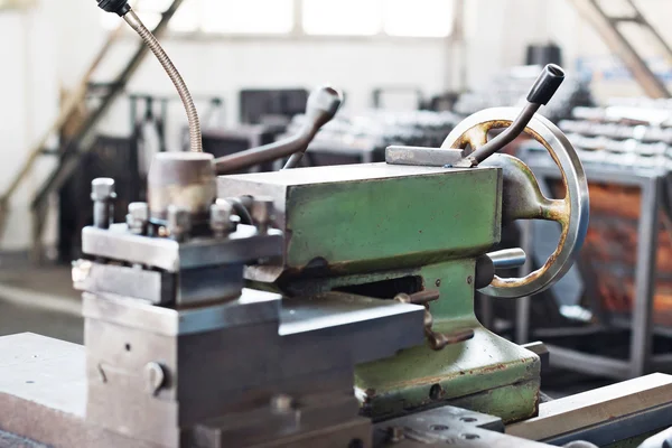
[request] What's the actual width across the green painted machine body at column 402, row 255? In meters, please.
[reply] 0.30 m.
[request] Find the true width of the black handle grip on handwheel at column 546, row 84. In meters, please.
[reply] 0.03 m.
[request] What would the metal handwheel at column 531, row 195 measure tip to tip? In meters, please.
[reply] 0.24 m.
